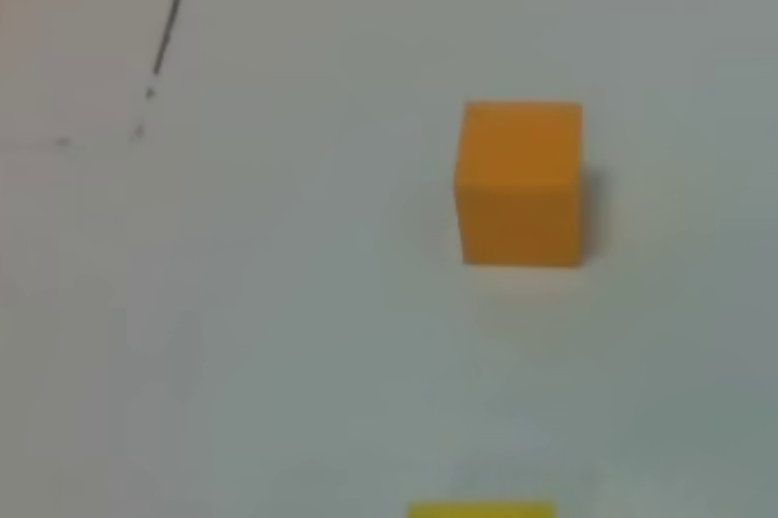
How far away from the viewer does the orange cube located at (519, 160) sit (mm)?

438

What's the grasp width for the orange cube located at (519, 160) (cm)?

3.8

